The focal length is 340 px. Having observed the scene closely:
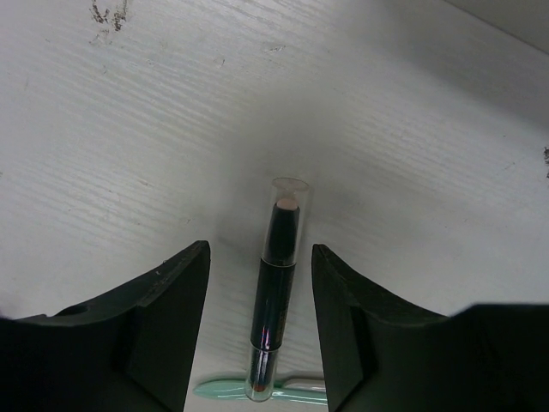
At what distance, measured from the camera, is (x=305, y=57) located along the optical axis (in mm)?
131

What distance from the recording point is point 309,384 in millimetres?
193

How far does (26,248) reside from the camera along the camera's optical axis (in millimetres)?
159

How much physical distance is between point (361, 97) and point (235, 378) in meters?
0.164

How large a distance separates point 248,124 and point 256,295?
3.16 inches

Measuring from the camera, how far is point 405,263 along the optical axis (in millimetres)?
166

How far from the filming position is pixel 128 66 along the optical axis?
0.431 feet

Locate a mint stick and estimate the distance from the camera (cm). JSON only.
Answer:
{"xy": [225, 390], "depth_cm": 19.3}

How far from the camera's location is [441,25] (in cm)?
12.8

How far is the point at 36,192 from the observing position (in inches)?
5.88

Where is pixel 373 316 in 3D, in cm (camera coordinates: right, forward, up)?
(2.1, 6.8, -2.1)

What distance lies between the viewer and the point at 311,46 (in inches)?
5.12

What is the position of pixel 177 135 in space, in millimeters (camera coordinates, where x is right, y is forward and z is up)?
(-40, 142, 32)

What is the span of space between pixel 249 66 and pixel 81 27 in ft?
0.213

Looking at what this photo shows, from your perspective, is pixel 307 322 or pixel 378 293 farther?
pixel 307 322

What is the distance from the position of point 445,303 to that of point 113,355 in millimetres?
167

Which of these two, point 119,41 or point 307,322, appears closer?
point 119,41

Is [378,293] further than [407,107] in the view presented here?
No

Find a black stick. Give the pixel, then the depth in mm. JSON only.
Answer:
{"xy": [276, 283], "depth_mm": 154}
